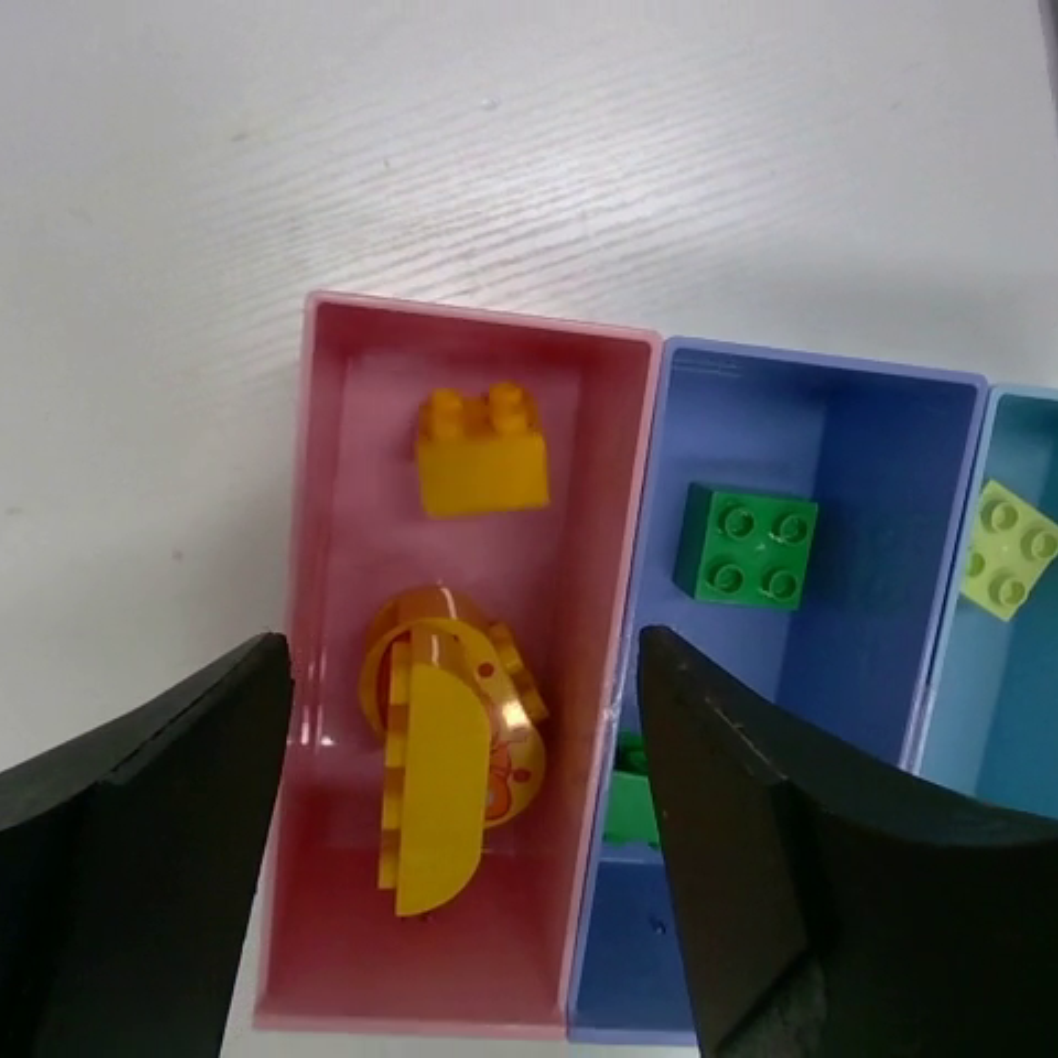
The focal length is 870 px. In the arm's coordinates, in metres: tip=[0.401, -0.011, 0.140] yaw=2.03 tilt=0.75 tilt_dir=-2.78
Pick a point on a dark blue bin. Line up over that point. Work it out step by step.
Dark blue bin: at (843, 662)
Spot straight below the gripper: (447, 555)
Gap right in the picture ≈ 0.106 m
Gap up in the picture ≈ -0.028 m
Picture right, in the arm's axes = (cos(yaw), sin(yaw)) = (cos(2.03), sin(2.03)) = (-0.443, 0.896)
Picture up, in the arm's axes = (-sin(yaw), cos(yaw)) = (-0.896, -0.443)
Move = gap right · picture right + gap up · picture up = 0.106 · (-0.443, 0.896) + (-0.028) · (-0.896, -0.443) = (-0.022, 0.107) m
Target = tip + move = (0.401, -0.011) + (-0.022, 0.107) = (0.379, 0.096) m
Length of the move = √((-0.022)² + 0.107²) = 0.109 m
Lined up already (within 0.02 m)? 0.109 ≥ 0.02, so no
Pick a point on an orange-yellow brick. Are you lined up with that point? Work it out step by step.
Orange-yellow brick: at (483, 448)
Spot straight below the gripper: (447, 555)
Gap right in the picture ≈ 0.008 m
Gap up in the picture ≈ 0.033 m
Picture right, in the arm's axes = (cos(yaw), sin(yaw)) = (cos(2.03), sin(2.03)) = (-0.443, 0.896)
Picture up, in the arm's axes = (-sin(yaw), cos(yaw)) = (-0.896, -0.443)
Move = gap right · picture right + gap up · picture up = 0.008 · (-0.443, 0.896) + 0.033 · (-0.896, -0.443) = (-0.033, -0.007) m
Target = tip + move = (0.401, -0.011) + (-0.033, -0.007) = (0.368, -0.018) m
Length of the move = √((-0.033)² + (-0.007)²) = 0.034 m
Lined up (within 0.02 m)? 0.034 ≥ 0.02, so no
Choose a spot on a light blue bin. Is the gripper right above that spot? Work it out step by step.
Light blue bin: at (1052, 706)
Spot straight below the gripper: (447, 555)
Gap right in the picture ≈ 0.178 m
Gap up in the picture ≈ -0.048 m
Picture right, in the arm's axes = (cos(yaw), sin(yaw)) = (cos(2.03), sin(2.03)) = (-0.443, 0.896)
Picture up, in the arm's axes = (-sin(yaw), cos(yaw)) = (-0.896, -0.443)
Move = gap right · picture right + gap up · picture up = 0.178 · (-0.443, 0.896) + (-0.048) · (-0.896, -0.443) = (-0.036, 0.181) m
Target = tip + move = (0.401, -0.011) + (-0.036, 0.181) = (0.365, 0.170) m
Length of the move = √((-0.036)² + 0.181²) = 0.185 m
Lined up (within 0.02 m)? 0.185 ≥ 0.02, so no
